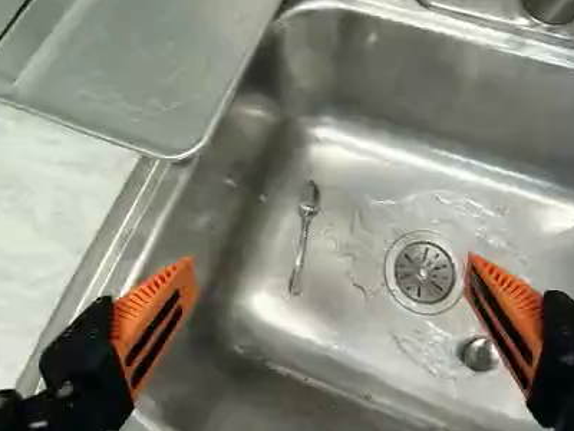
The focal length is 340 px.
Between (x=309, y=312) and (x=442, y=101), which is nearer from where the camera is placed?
(x=442, y=101)

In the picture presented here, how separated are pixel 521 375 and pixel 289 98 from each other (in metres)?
0.39

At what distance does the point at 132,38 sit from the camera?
35.5cm

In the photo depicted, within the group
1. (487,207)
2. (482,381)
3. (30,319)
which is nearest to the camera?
(30,319)

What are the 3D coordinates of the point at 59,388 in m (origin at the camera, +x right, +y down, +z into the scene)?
(-0.067, 0.051, 0.114)

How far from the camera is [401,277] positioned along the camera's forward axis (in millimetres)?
478

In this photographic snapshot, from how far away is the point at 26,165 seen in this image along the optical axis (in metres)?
0.34

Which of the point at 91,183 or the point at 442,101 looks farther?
the point at 442,101

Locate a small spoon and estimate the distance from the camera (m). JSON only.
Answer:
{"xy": [306, 236], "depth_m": 0.503}

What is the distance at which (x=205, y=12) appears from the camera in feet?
1.15

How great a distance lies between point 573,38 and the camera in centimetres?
28.6

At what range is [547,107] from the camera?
341 millimetres

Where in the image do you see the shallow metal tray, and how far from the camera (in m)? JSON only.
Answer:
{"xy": [154, 19], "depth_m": 0.358}

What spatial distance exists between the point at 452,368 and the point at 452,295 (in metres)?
0.09

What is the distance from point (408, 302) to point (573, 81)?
0.33 metres

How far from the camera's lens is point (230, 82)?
0.30 metres

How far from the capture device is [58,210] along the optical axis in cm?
32.0

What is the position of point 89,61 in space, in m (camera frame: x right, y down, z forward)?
(-0.195, -0.155, 0.353)

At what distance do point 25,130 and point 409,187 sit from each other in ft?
1.50
